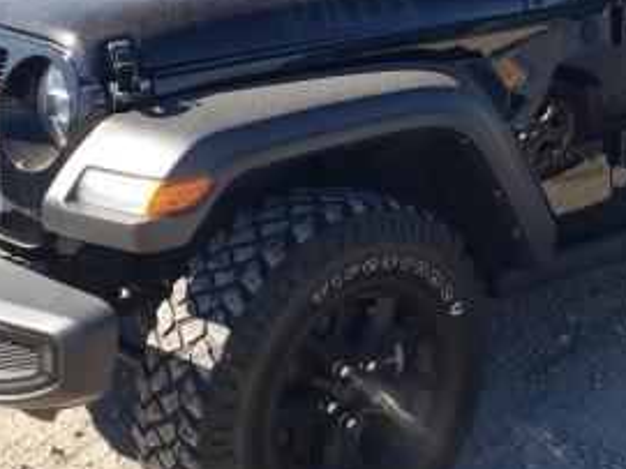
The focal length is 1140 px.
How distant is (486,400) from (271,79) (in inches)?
59.3

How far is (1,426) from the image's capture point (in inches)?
146

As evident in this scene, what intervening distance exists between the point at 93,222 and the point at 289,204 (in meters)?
0.47

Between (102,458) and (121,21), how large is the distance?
146cm

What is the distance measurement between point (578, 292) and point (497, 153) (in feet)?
5.52

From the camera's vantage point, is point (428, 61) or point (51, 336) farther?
point (428, 61)

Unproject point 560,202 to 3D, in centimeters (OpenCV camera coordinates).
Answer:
(70, -9, 320)

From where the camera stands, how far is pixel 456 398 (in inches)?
118

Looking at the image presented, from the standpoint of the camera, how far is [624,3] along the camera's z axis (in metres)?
3.14

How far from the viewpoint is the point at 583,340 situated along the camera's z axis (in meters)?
4.01

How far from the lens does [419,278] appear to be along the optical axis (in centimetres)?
279

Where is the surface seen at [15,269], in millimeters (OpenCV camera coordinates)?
(-645, 73, 2613)

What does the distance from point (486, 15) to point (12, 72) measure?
1165 mm

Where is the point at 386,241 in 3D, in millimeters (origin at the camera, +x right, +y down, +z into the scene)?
(175, 16, 2686)

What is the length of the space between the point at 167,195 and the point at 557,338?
6.92 feet

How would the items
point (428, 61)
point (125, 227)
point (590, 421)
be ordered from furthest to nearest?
point (590, 421) → point (428, 61) → point (125, 227)

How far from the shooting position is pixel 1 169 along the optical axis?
9.10 ft

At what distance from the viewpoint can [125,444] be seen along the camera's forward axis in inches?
139

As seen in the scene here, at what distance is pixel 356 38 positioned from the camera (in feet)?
8.96

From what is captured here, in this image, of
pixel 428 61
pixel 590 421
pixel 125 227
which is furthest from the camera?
pixel 590 421

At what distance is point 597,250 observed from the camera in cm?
331

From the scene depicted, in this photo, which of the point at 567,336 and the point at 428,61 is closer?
the point at 428,61

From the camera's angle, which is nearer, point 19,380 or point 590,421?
point 19,380
